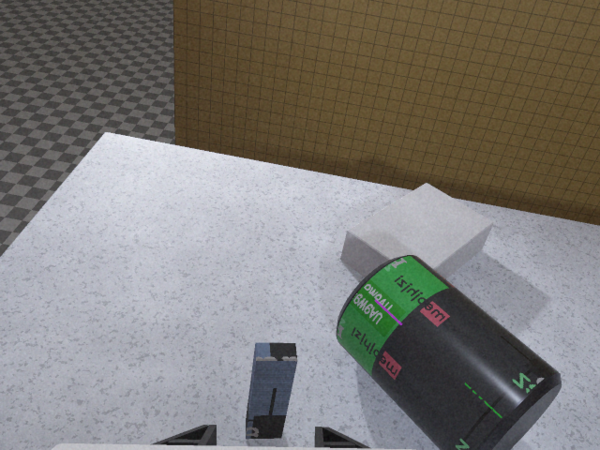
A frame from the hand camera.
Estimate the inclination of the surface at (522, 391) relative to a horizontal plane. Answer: ~16°
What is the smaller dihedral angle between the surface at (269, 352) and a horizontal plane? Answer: ~0°
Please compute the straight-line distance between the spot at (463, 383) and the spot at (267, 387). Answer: ~9.8cm
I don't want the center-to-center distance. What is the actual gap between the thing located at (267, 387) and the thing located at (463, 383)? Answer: ~4.9cm
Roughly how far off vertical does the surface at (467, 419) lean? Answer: ~28°
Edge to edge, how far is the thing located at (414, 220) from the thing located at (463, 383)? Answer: ~0.8cm
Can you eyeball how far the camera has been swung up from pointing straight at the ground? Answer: ~51°
